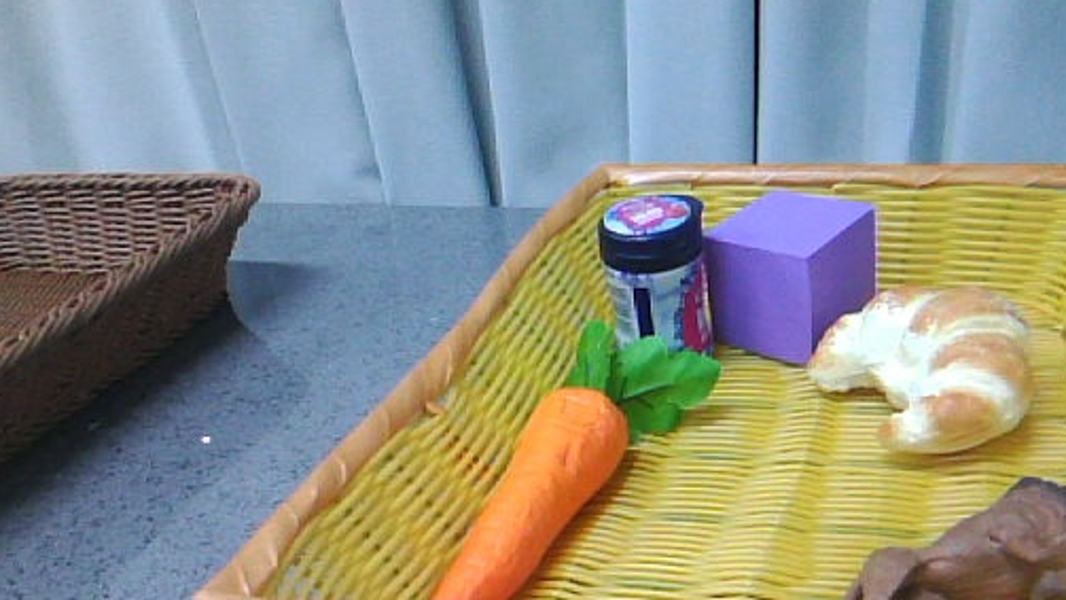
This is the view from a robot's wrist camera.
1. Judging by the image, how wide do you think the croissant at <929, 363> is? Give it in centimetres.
9.5 centimetres.
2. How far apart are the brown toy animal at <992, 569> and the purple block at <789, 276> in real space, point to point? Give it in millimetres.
195 millimetres.
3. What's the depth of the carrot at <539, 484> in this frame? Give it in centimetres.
39.0 centimetres.
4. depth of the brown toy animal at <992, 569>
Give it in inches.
13.3 inches.
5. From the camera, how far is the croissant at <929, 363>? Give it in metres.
0.438 metres.
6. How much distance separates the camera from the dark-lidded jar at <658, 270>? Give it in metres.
0.469 metres.
